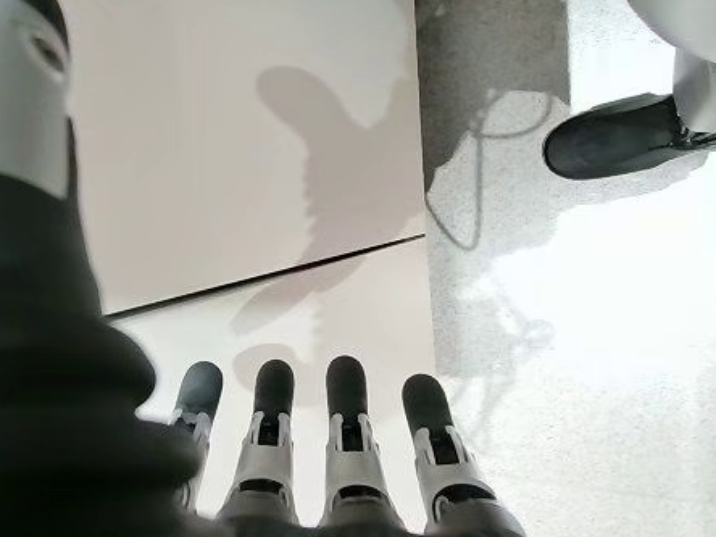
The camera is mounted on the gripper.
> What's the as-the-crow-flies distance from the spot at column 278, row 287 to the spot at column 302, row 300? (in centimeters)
2.8 cm
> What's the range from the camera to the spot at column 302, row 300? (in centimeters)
27.4 cm
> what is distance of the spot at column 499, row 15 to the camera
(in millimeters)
580 mm
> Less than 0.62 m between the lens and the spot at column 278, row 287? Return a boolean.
true
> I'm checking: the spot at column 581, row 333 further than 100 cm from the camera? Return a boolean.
false
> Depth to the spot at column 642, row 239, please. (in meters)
0.576 m
